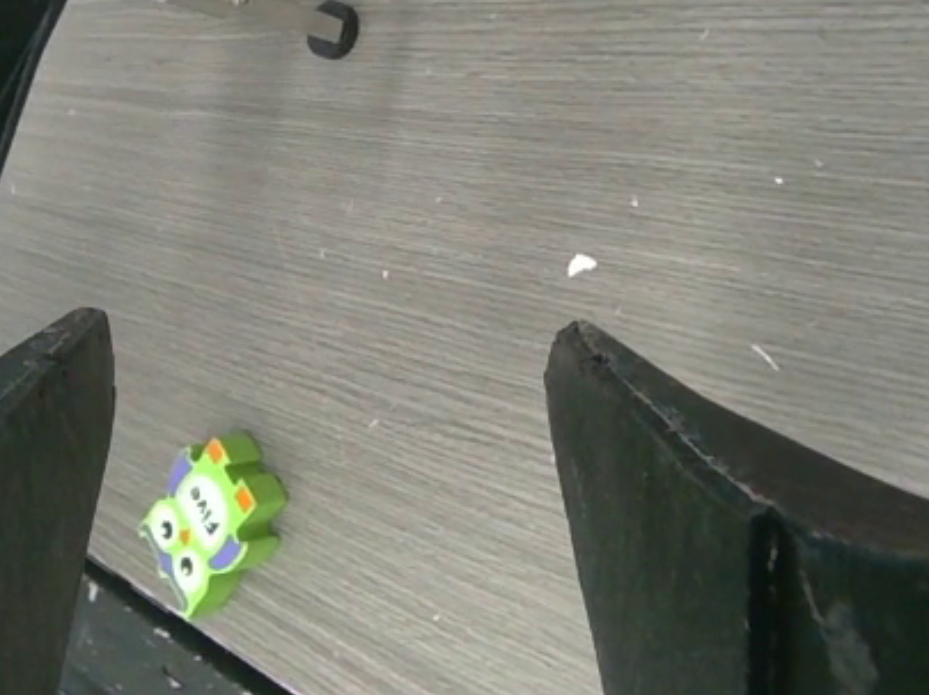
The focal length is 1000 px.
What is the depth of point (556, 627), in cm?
31.9
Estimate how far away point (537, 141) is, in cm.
33.8
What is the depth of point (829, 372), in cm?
27.0
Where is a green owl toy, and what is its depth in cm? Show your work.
Location: (207, 526)
Edge pixels: (184, 453), (242, 573)
Apparent size = sqrt((242 - 184)**2 + (573 - 453)**2) = 133 px
Physical size ~ 5.5 cm
Distance from the camera = focal length * physical size / apparent size = 1000 * 5.5 / 133 = 41.4 cm
